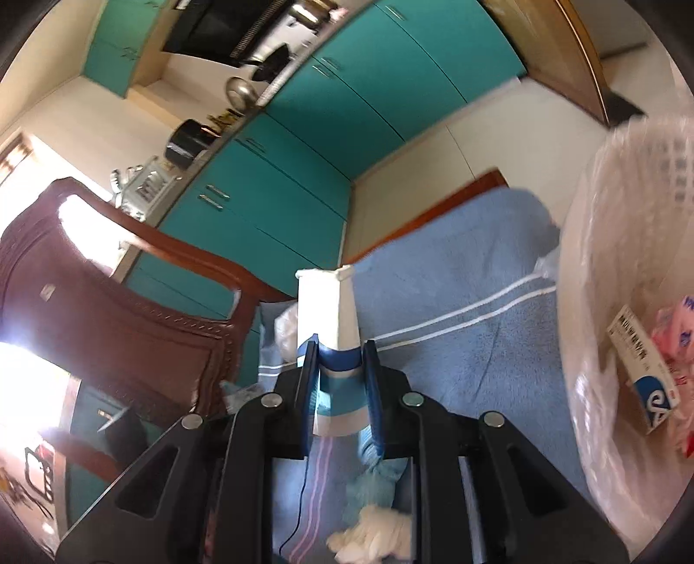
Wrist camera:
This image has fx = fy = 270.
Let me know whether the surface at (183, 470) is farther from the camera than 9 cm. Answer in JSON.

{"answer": false}

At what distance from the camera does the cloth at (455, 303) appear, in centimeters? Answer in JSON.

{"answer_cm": 22.0}

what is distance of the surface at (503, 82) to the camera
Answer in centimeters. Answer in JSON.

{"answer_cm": 88.2}

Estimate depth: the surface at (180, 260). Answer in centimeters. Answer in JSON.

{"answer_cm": 38.0}

